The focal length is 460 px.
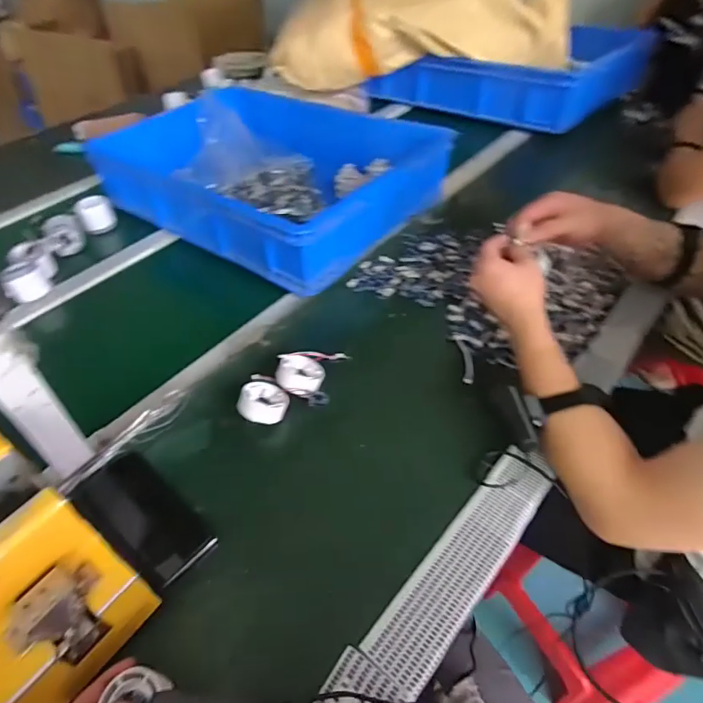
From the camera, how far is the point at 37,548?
31.8 centimetres

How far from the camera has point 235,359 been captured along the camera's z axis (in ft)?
2.04

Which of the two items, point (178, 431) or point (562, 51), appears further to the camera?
point (562, 51)

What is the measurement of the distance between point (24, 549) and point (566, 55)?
139.7 centimetres

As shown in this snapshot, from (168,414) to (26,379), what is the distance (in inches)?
7.01

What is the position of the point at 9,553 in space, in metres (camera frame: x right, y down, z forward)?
(-0.250, 0.147, 0.299)

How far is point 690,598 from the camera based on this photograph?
554 millimetres

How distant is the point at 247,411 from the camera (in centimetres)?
53.5

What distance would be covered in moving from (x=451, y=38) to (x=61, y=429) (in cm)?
115.2

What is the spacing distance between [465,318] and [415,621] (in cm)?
42.1

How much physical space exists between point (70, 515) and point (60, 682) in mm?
141

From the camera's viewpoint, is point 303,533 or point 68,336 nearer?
point 303,533

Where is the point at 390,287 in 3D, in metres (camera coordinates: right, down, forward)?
(0.055, -0.095, 0.739)

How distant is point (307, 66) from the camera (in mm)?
1182

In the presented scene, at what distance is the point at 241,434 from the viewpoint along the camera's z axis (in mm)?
547

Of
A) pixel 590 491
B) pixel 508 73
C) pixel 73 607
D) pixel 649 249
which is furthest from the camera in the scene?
pixel 508 73

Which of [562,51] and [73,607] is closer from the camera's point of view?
[73,607]

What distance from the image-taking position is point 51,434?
44.3 cm

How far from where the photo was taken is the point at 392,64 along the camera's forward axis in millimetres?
1195

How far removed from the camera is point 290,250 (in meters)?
0.67

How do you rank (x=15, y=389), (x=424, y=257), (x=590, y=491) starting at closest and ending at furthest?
(x=15, y=389) < (x=590, y=491) < (x=424, y=257)

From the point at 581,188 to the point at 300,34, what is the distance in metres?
0.74

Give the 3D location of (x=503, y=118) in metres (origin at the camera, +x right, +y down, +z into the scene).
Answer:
(0.347, -0.542, 1.177)
